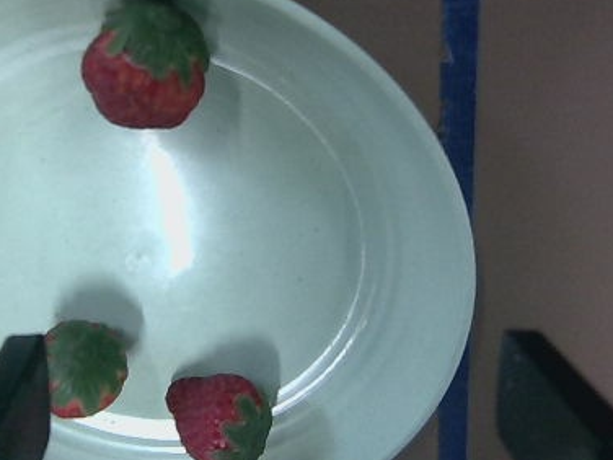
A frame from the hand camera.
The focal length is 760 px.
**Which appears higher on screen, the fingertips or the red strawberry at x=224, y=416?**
The fingertips

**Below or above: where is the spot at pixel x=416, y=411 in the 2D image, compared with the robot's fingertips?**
Below

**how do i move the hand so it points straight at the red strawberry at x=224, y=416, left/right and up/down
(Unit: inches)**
0.4 inches left, 2.3 inches down

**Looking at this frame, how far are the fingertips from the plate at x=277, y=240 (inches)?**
2.9 inches

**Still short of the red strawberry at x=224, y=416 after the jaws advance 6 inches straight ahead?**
Nope

